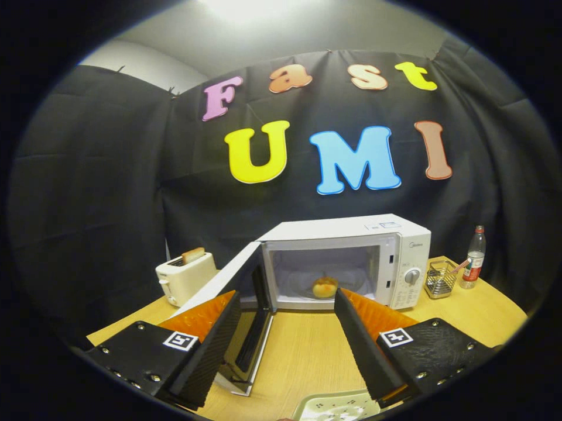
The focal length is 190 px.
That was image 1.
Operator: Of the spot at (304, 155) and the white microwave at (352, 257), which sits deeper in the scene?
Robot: The spot at (304, 155)
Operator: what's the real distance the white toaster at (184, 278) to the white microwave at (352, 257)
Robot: Approx. 538 mm
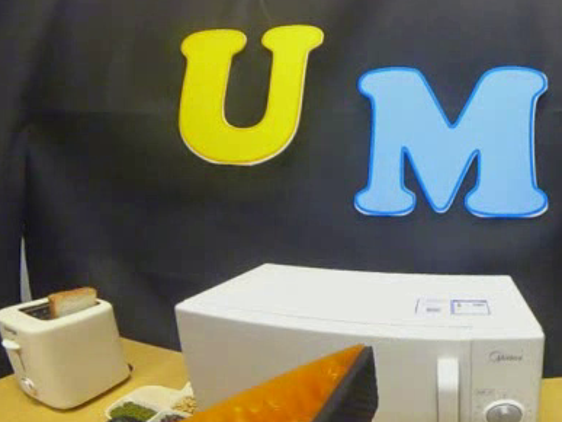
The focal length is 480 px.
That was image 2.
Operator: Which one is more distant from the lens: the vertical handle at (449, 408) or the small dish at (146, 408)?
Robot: The small dish
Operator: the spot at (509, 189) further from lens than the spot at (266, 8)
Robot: No
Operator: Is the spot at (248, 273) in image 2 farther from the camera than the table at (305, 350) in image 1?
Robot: Yes
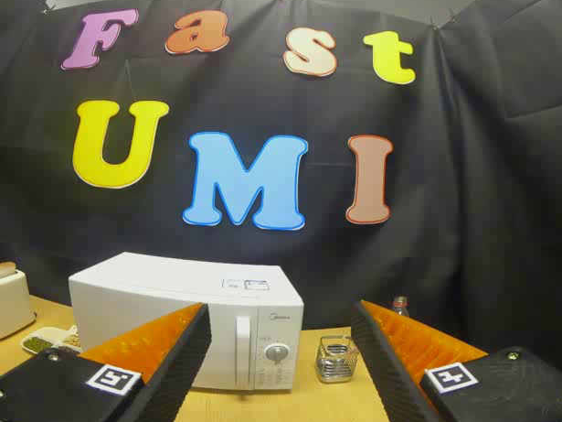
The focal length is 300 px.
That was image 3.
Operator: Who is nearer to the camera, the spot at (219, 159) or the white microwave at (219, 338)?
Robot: The white microwave at (219, 338)
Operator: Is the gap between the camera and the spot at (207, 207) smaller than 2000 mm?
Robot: Yes
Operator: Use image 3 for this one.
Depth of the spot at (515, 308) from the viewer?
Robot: Approx. 551 mm
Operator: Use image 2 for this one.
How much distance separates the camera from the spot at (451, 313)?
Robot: Approx. 465 mm
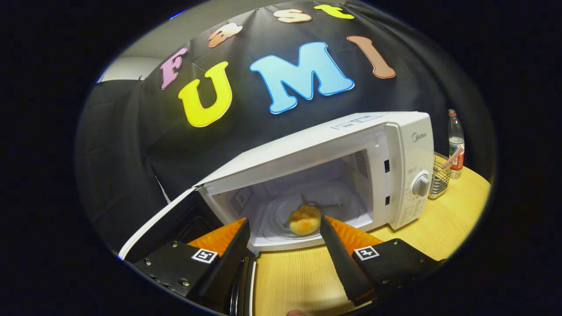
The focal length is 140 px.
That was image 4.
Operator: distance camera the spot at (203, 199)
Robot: Approx. 196 mm
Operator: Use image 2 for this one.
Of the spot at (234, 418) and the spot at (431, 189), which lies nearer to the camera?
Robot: The spot at (234, 418)
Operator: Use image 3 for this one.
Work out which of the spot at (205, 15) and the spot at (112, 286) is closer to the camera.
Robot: The spot at (112, 286)
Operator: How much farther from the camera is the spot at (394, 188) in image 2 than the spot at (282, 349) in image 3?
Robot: 387 mm
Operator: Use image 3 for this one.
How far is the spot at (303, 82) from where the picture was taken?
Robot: Approx. 847 mm
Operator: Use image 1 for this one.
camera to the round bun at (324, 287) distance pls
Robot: Approx. 435 mm
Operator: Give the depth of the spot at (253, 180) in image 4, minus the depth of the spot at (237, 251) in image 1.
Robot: -681 mm
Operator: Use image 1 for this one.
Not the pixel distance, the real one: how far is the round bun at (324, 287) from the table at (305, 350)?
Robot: Approx. 194 mm
